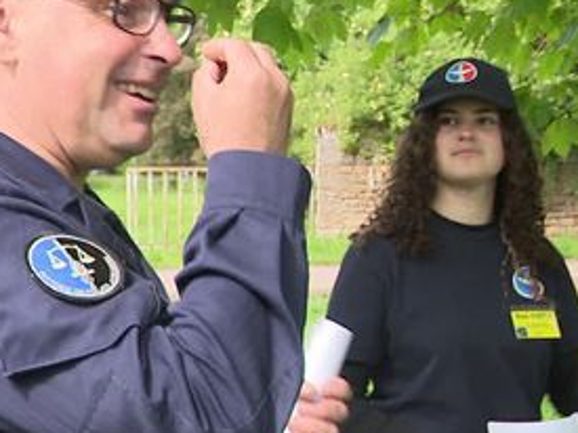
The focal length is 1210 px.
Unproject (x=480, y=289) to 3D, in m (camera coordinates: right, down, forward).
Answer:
(0.41, 0.16, 2.59)

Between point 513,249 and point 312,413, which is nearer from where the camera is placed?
point 312,413

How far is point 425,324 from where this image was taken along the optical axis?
254 cm

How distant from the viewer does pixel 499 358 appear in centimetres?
254

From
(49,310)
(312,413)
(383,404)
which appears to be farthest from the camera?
(383,404)

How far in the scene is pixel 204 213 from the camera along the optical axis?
123 cm

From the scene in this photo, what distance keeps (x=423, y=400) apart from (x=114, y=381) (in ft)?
4.95

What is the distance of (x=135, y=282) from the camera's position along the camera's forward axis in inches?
49.8

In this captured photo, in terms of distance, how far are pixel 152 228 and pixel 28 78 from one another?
53.9 feet

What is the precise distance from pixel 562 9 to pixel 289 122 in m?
2.81

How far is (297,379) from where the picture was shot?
1208mm

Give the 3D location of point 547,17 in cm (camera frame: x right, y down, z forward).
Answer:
(85, -65, 392)

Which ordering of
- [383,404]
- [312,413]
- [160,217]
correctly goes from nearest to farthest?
[312,413] < [383,404] < [160,217]

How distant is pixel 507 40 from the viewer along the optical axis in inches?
150

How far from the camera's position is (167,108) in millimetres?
31362

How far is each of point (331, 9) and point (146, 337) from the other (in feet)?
7.43

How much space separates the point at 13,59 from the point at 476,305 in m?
1.48

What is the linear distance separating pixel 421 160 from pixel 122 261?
4.81 ft

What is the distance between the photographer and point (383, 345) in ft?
8.43

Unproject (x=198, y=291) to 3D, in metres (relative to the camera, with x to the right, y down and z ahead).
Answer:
(-0.09, 0.07, 1.18)

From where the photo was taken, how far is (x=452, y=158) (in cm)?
270

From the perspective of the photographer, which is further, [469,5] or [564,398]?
[469,5]

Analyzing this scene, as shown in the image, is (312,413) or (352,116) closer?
(312,413)
